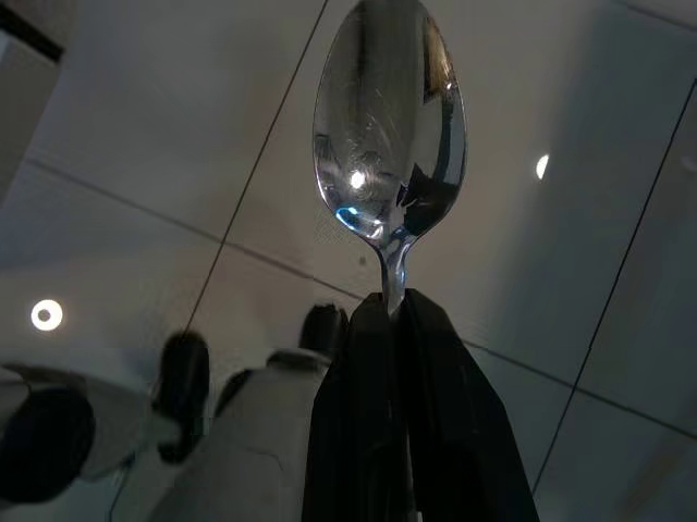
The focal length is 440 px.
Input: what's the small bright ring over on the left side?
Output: It looks like the reflection of a round light on the glossy tiles.
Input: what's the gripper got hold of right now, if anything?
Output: It's holding a shiny metal spoon between its black fingers.
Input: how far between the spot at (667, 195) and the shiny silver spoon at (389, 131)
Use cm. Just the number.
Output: 71.5
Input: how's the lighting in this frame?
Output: It's fairly dim, with a few bright light reflections on the glossy surfaces.
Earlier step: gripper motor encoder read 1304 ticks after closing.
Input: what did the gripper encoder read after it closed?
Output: 1304 ticks
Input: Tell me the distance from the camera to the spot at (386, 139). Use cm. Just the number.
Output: 11.3
